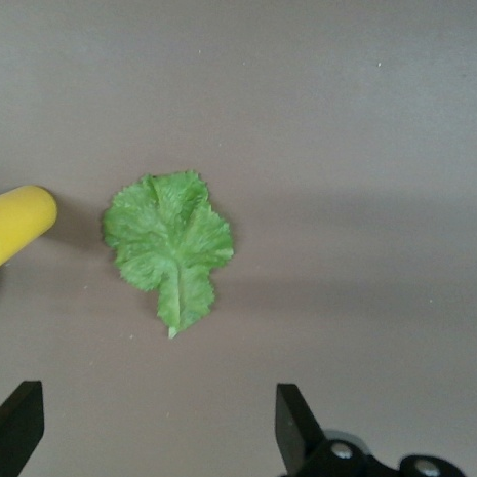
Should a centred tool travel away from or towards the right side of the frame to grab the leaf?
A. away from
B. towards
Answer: A.
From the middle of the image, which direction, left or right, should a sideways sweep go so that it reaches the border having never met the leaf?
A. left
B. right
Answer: B.
